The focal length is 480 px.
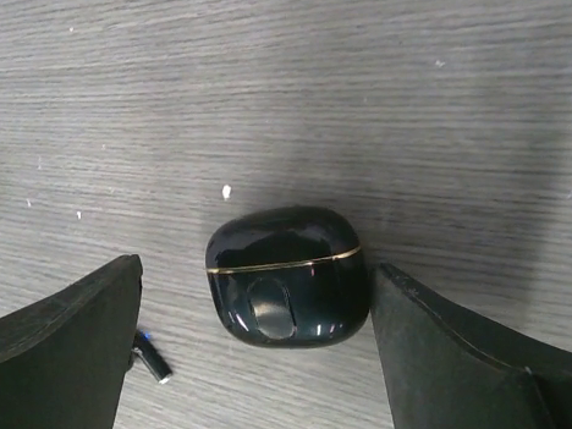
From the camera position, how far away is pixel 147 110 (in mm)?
180

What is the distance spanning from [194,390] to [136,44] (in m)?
0.140

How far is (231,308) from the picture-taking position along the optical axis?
14.6 centimetres

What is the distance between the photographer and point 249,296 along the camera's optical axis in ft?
0.467

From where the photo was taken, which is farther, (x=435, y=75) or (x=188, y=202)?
(x=188, y=202)

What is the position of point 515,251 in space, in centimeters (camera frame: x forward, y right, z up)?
(13.4, 6.3, -1.0)

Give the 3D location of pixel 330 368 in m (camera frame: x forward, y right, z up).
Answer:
(0.167, 0.015, -0.054)

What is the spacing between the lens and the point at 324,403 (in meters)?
0.171

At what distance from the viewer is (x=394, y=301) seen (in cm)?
12.5

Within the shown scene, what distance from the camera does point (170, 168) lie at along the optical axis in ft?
0.593

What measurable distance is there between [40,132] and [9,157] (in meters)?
0.028

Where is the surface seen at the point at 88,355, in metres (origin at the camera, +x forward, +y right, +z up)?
(0.104, -0.044, -0.031)

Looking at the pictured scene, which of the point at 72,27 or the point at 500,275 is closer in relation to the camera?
the point at 500,275

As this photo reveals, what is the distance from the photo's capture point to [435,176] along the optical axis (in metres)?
0.140

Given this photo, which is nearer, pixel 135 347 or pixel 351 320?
pixel 351 320

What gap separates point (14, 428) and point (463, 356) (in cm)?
7.5

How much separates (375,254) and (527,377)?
8.8 centimetres

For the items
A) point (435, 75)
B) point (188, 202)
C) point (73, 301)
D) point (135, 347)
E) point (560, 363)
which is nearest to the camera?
point (560, 363)

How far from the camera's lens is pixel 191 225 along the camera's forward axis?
0.182 metres

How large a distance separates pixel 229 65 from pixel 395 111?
0.193 ft

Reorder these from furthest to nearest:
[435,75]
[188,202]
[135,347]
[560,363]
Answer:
1. [135,347]
2. [188,202]
3. [435,75]
4. [560,363]

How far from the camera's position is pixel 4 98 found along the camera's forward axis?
21.6cm

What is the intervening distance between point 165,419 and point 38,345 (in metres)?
0.146
